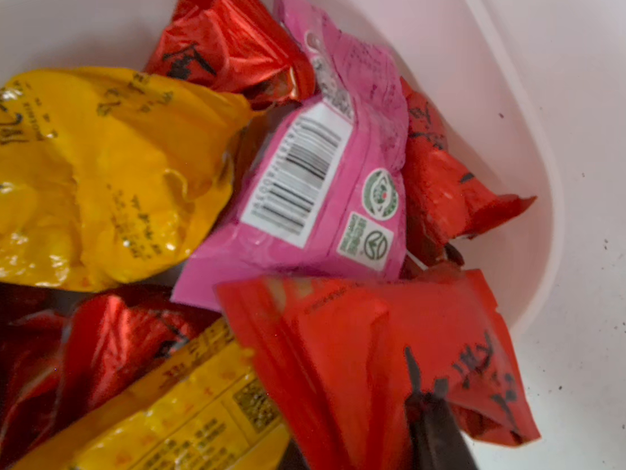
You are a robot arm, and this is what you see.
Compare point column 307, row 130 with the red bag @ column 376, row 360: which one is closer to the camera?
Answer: red bag @ column 376, row 360
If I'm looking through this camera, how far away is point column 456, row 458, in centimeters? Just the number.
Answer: 6.9
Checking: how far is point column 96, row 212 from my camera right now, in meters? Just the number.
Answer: 0.111
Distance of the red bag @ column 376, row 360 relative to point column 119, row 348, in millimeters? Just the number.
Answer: 77
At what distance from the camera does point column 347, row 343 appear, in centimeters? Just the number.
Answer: 7.9
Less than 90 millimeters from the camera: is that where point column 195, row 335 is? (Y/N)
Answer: N
